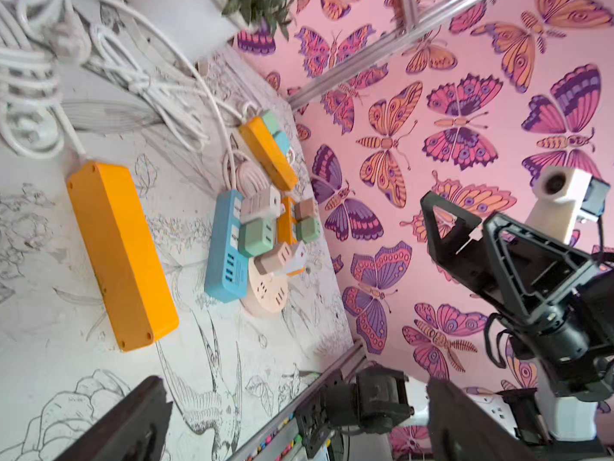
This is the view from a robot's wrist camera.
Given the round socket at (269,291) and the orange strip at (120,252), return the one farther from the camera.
the round socket
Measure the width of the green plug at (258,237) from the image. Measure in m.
approximately 0.053m
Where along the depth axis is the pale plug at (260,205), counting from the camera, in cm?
approximately 42.4cm
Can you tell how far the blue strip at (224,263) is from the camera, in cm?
approximately 37.6cm
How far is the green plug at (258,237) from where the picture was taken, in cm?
approximately 39.9cm
